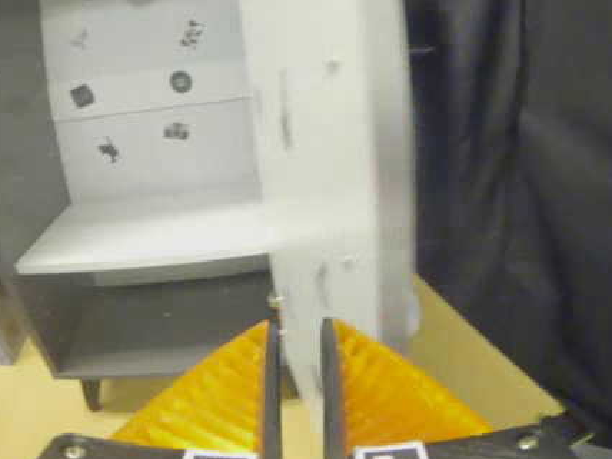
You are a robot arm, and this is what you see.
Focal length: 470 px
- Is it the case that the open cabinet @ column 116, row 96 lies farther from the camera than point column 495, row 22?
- no
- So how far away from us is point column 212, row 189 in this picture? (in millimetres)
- 812mm
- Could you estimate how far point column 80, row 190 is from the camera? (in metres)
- 0.771m
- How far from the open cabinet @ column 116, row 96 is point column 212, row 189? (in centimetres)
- 25.1cm
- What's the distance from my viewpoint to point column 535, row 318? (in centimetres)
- 129.5cm
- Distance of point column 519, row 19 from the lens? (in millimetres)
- 1016mm
